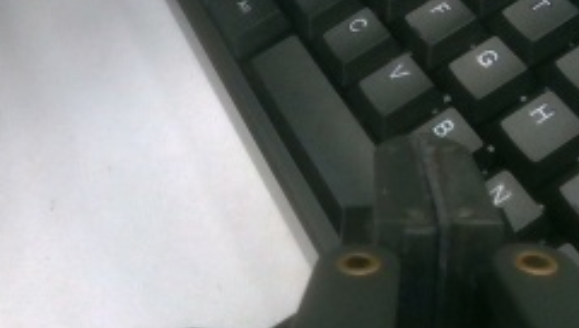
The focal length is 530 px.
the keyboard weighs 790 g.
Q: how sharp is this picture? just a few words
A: a bit soft and blurry
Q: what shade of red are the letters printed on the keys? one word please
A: white
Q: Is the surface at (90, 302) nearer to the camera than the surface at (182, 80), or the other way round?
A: the surface at (90, 302)
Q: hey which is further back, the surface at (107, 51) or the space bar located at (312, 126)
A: the surface at (107, 51)
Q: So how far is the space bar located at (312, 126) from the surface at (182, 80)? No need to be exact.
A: 59 millimeters
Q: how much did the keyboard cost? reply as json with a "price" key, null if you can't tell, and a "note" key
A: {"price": null, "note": "can't tell from the photo"}
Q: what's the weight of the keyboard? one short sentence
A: the keyboard weighs 790 g.
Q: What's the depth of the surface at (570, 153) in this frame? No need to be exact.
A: 100 millimeters
